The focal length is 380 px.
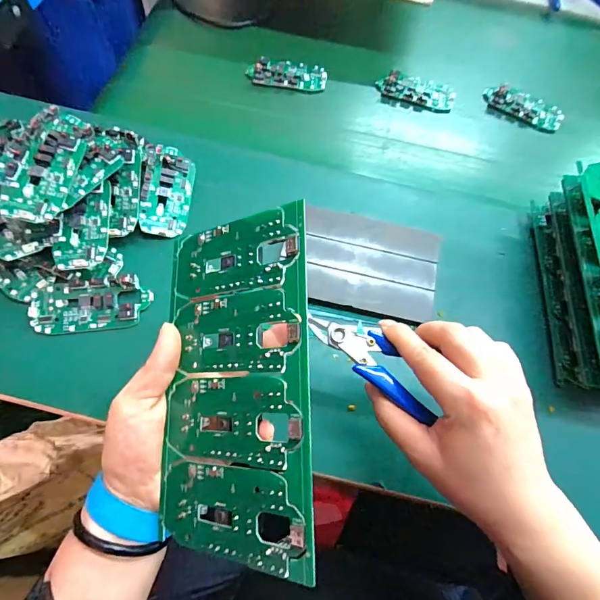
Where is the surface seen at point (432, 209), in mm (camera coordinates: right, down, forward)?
(142, -98, 408)

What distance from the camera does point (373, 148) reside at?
1.439 ft

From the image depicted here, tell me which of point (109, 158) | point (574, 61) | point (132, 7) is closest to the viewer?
point (109, 158)

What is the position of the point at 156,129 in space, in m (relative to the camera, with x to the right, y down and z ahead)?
(-0.154, -0.183, 0.407)

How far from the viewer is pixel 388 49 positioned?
21.77 inches

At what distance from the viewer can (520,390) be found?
0.234 metres

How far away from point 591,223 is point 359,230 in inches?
7.67

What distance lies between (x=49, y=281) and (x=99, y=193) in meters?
0.091

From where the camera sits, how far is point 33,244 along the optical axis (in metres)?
0.331

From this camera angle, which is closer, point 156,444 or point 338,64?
point 156,444

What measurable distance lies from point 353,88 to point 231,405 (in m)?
0.426

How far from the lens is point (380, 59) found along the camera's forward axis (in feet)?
1.736

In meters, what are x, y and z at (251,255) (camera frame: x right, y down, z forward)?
(-0.029, -0.027, 0.228)

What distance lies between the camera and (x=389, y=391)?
0.249m

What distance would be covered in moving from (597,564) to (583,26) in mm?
714

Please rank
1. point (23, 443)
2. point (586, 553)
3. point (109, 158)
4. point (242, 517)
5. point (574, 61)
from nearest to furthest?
point (242, 517) < point (586, 553) < point (109, 158) < point (23, 443) < point (574, 61)

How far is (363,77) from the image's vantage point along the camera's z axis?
0.487 m

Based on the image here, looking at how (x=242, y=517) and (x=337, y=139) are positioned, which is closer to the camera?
(x=242, y=517)

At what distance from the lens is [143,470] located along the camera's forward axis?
0.764 ft

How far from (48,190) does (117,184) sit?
60mm

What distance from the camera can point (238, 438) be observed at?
0.210 m

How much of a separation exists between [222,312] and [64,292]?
192mm

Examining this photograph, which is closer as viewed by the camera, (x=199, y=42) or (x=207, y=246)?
(x=207, y=246)
